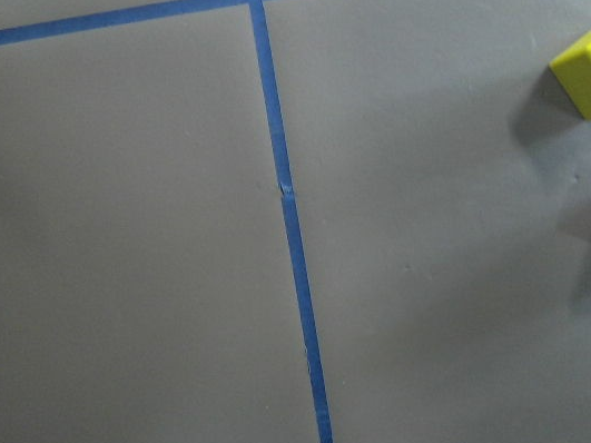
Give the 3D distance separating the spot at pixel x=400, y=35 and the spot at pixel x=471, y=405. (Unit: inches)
10.7 in
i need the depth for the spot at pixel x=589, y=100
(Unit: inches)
13.7 in
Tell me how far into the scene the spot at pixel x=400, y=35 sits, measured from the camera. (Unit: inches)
14.2 in
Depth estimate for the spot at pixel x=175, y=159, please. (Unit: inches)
14.3 in
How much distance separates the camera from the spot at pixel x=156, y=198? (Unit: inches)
14.3 in
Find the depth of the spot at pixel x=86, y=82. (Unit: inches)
14.1 in
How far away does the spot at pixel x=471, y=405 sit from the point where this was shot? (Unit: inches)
15.0 in
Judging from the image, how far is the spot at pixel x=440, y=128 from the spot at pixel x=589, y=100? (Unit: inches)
3.8 in
